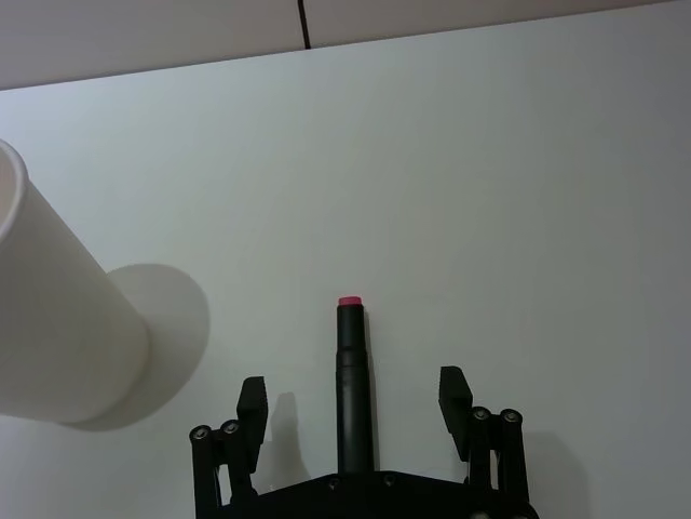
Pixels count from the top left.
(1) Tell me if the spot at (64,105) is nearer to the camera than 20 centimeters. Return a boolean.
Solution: False
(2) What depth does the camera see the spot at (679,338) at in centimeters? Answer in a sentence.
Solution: The distance from the camera to the spot at (679,338) comes out to 21.9 centimeters.
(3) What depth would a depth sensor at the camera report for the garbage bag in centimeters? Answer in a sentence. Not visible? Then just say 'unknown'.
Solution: unknown
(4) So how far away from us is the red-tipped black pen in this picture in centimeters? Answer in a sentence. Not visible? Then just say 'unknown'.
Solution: Along the camera's viewing axis, the red-tipped black pen is 20.6 centimeters out.
